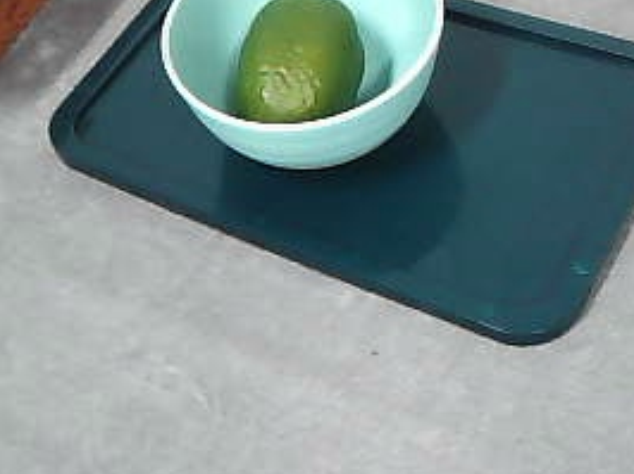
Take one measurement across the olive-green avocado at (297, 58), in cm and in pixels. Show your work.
Physical size ≈ 5.3 cm
Edge pixels: (239, 58), (363, 58)
Apparent size = 363 - 239 = 124 px
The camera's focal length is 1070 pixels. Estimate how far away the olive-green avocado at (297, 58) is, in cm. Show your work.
Depth = focal length * physical size / apparent size = 1070 * 5.3 / 124 = 45.7 cm
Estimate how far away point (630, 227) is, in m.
0.439
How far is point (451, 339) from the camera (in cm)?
42.4
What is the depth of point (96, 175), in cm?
49.6
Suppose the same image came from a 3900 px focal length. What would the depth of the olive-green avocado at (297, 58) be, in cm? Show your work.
Depth = focal length * physical size / apparent size = 3900 * 5.3 / 124 = 166.7 cm
